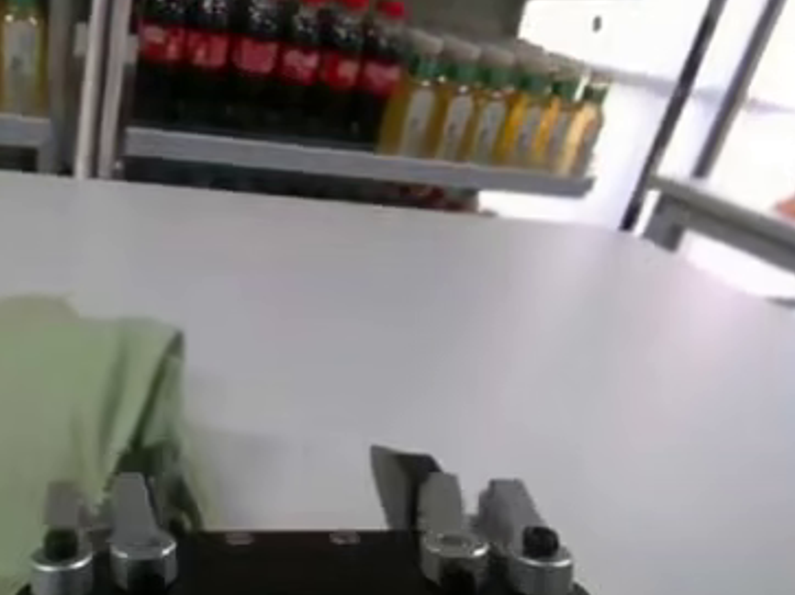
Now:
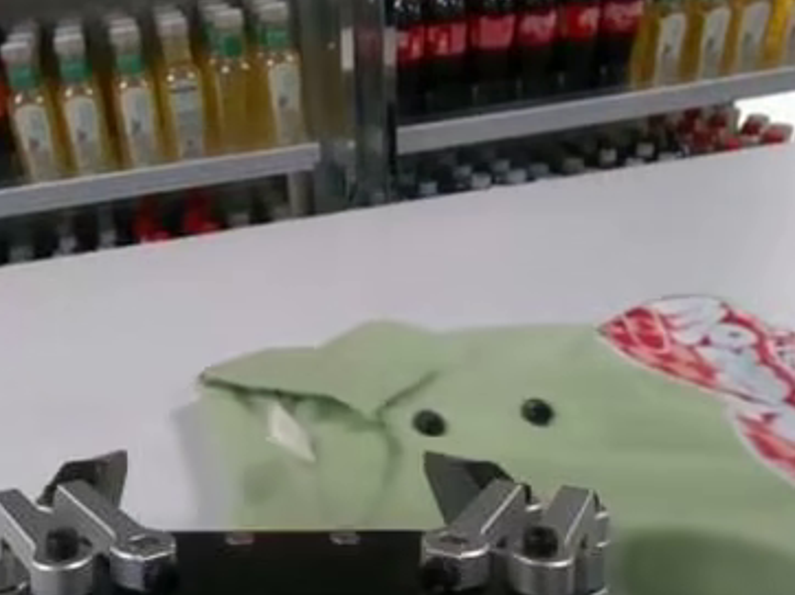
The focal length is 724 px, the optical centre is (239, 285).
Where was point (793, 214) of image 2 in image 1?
[428, 271]
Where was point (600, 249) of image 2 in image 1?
[220, 261]
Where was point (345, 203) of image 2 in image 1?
hidden
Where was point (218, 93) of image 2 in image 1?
out of view
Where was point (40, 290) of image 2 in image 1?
out of view
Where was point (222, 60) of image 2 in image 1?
out of view
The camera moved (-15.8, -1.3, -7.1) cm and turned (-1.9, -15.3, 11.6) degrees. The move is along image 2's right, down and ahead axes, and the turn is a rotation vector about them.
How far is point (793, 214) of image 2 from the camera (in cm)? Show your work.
In image 1: (428, 271)
Lens distortion: too large to triangulate
Estimated depth ≈ 54.4 cm
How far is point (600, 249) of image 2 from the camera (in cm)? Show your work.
In image 1: (220, 261)
Lens distortion: small
Corrected for the turn = (220, 261) rotated by (1.9, 15.3, -11.6) degrees = (408, 220)
Parallax in x = 408 - 600 = -192 px
Pixels from centre = 408 - 239 = 169 px
Depth = (focal length * move right - pixels from centre * move ahead) / parallax = (724 * (-15.8) - 169 * (-7.1)) / (-192) = (-11439.2 - (-1199.9)) / (-192) = -10239.3 / (-192) = 53.3 cm
